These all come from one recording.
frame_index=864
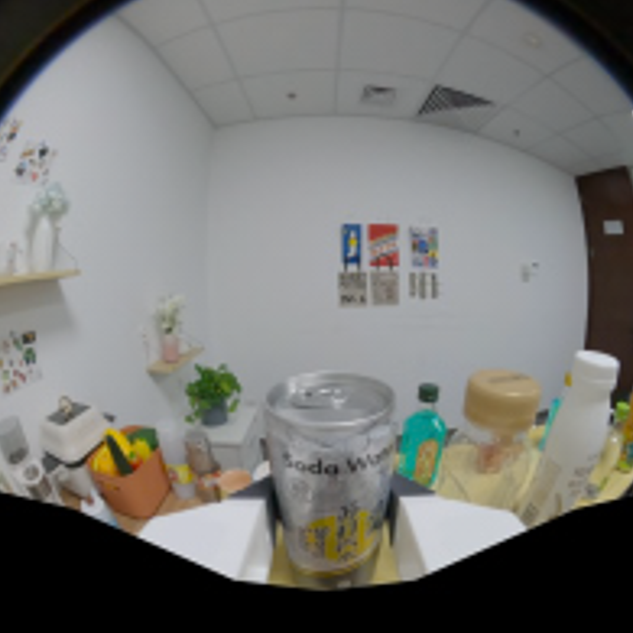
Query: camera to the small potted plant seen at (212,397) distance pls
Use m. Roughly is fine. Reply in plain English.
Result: It's 1.2 meters away.
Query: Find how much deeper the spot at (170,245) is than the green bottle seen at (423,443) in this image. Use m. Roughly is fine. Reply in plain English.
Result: 1.2 meters.
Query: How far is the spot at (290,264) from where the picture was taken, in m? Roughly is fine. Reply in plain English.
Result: Approximately 1.9 meters.
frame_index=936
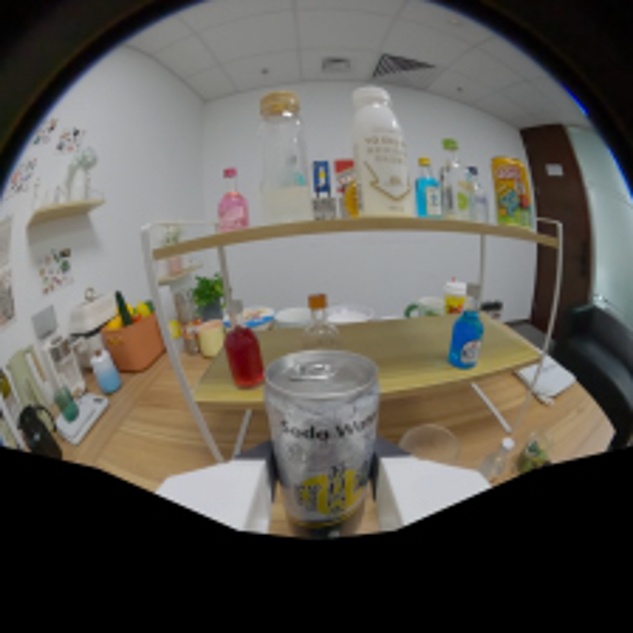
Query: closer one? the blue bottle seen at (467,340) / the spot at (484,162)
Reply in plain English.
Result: Should be the blue bottle seen at (467,340).
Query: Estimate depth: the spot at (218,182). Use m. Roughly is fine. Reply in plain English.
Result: Its depth is about 1.7 meters.
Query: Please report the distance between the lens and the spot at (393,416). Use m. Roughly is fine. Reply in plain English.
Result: It's roughly 0.4 meters from the lens.
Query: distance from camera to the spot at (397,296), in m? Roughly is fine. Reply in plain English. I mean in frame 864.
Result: Depth: 1.9 meters.
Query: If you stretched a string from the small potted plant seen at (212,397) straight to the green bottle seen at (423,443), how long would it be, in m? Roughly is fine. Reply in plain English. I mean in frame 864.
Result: It comes to 1.2 meters.
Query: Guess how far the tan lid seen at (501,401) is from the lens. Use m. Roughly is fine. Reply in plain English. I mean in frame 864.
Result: It's roughly 0.1 meters from the lens.
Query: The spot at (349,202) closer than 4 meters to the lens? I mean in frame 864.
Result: Yes
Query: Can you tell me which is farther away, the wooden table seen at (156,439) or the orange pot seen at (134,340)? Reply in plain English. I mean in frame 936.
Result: The orange pot is farther.
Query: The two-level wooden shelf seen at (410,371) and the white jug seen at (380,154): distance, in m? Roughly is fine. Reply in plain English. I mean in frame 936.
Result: 0.2 meters or so.
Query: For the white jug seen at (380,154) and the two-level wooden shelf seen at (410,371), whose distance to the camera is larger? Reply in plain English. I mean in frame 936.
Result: The more distant is the two-level wooden shelf.
